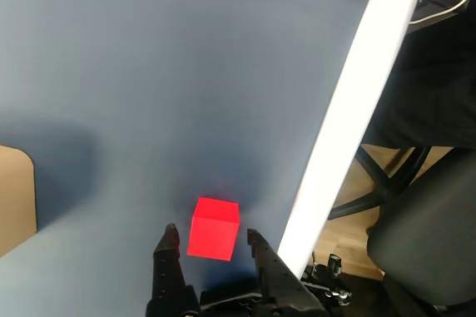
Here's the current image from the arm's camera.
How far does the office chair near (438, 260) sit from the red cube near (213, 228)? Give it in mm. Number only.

492

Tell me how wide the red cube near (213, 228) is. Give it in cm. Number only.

3.2

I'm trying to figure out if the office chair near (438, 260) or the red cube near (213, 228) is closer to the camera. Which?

red cube

